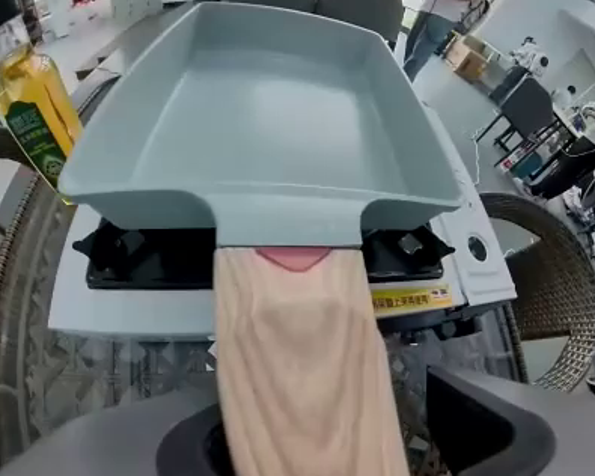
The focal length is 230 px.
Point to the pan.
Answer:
(256,116)

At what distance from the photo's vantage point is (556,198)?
1.731 m

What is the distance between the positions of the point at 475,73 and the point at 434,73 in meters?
1.197

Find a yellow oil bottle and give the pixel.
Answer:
[32, 110]

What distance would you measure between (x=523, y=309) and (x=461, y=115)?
8.116 feet

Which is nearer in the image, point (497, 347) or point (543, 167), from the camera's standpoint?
point (497, 347)

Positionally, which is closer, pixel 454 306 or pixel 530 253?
pixel 454 306

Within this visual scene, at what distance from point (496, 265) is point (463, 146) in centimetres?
210.8

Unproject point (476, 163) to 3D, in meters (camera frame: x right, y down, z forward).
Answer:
(1.498, -0.694, 1.535)

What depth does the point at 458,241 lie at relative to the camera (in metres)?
0.156

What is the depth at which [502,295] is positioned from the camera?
0.456 ft

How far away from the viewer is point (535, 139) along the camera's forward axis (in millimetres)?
1275

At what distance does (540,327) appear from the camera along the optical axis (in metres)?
0.363

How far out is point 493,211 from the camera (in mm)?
477

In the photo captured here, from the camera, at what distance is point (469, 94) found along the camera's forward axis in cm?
241.4

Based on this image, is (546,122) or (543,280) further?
(546,122)

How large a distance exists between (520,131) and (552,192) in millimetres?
867

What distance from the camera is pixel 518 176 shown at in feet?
5.268

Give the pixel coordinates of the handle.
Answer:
[312,380]

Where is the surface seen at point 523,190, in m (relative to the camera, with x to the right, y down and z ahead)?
(2.153, -0.533, 1.523)
